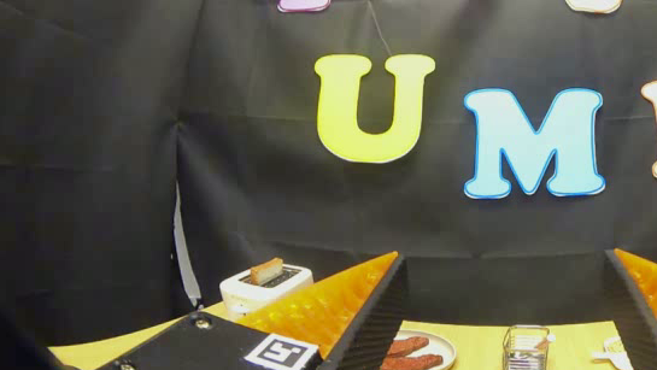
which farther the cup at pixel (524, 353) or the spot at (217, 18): the spot at (217, 18)
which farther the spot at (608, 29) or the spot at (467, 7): the spot at (467, 7)
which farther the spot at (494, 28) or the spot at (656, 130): the spot at (494, 28)
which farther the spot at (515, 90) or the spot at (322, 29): the spot at (322, 29)
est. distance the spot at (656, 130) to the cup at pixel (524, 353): 0.66 m
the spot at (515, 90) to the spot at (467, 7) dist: 0.30 m
